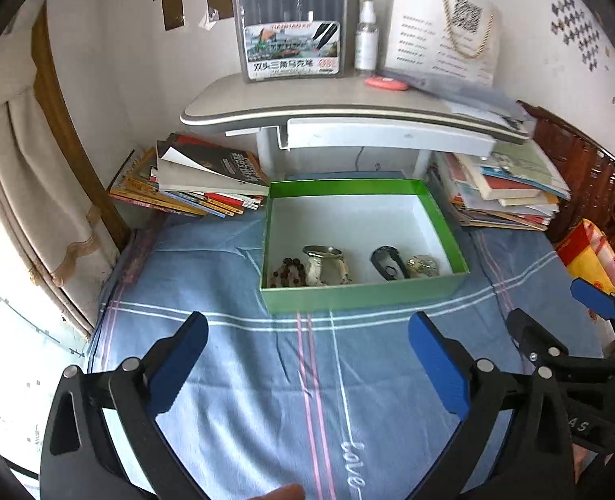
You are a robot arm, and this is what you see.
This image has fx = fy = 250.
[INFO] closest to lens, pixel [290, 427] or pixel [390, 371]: Pixel [290, 427].
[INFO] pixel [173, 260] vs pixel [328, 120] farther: Pixel [173, 260].
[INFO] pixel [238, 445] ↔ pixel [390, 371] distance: 0.21 metres.
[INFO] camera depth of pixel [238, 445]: 0.22 metres.
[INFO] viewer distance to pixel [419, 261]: 0.37 metres.
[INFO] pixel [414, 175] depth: 0.53 metres.
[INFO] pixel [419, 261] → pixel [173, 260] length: 0.42 metres.
